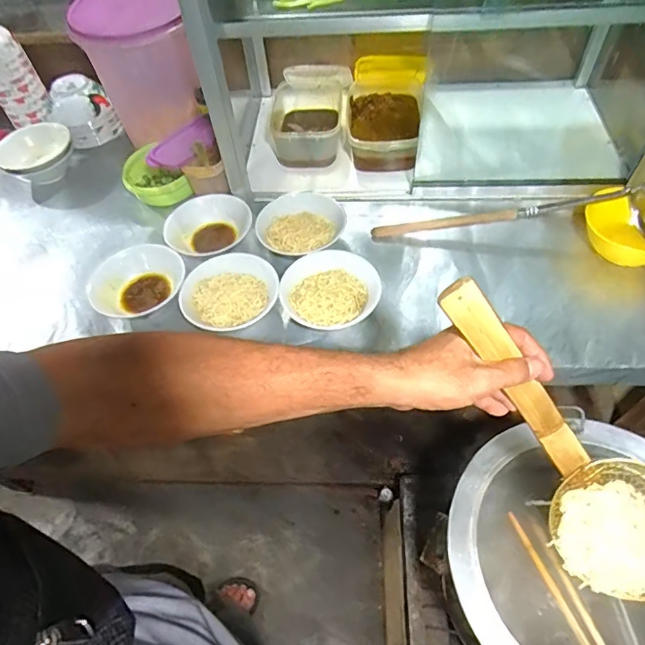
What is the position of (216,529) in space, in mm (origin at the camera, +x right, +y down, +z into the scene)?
(-312, 607, 1384)

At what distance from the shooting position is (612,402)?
3.284 feet

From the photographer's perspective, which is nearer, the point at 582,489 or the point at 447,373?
the point at 447,373

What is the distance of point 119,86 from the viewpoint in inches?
41.97

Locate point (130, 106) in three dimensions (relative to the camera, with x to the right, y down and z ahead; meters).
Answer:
(-0.459, -0.517, 1.126)

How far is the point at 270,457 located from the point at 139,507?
1.502 ft

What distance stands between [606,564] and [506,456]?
8.80 inches

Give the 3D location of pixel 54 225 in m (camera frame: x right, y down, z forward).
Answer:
(-0.550, -0.200, 0.967)

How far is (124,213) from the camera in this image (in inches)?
37.75

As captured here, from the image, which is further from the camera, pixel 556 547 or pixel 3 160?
pixel 3 160

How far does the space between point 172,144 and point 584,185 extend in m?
0.768

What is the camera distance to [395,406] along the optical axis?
0.395 meters

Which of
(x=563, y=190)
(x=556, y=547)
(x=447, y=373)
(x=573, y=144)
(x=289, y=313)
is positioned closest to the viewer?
(x=447, y=373)

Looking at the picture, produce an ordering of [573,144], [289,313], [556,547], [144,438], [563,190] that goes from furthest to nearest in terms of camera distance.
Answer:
[573,144] → [563,190] → [289,313] → [556,547] → [144,438]

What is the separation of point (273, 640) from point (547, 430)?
1.066m

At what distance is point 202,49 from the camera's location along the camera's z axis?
0.722 meters

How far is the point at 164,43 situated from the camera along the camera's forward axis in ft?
3.029

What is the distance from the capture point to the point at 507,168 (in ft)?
3.112

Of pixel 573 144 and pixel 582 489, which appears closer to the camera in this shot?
pixel 582 489

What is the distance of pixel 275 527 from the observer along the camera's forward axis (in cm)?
138.2

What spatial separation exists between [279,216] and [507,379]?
565mm

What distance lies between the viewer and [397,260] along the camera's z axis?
84.8cm
